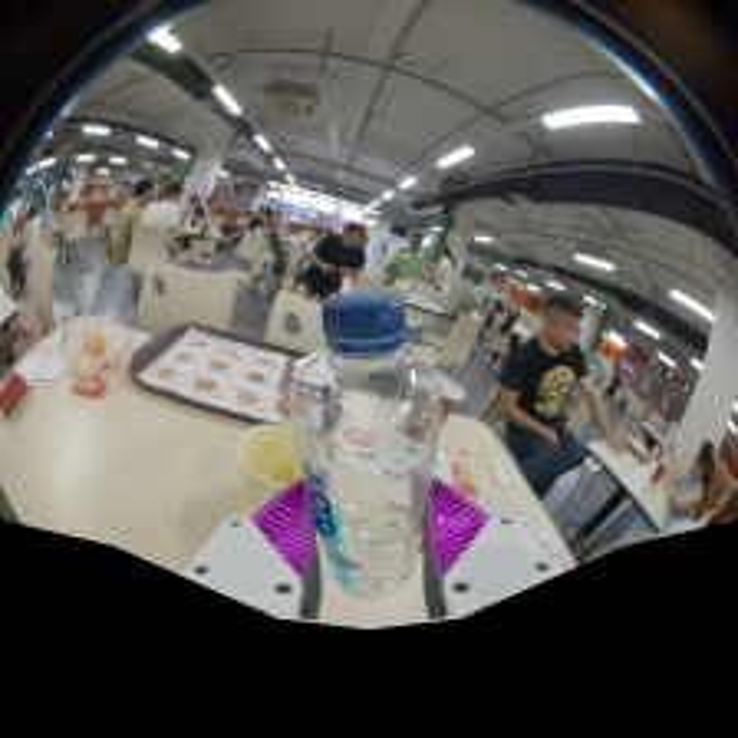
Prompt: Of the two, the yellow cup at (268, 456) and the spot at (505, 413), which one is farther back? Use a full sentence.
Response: For the yellow cup at (268, 456) versus the spot at (505, 413), the deeper object is the spot at (505, 413).

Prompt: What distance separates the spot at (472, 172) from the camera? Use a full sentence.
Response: The spot at (472, 172) lies at roughly 173.7 inches from the camera.

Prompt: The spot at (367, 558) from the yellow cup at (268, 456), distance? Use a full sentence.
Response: From the spot at (367, 558) to the yellow cup at (268, 456) it is 9.2 inches.

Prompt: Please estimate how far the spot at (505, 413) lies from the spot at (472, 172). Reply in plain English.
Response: Straight-line distance, the spot at (505, 413) to the spot at (472, 172): 208.9 inches.

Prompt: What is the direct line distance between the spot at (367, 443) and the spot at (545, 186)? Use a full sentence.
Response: The distance separating the spot at (367, 443) and the spot at (545, 186) is roughly 172.3 inches.

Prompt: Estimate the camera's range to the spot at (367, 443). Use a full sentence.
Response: The distance between the lens and the spot at (367, 443) is 3.3 inches.

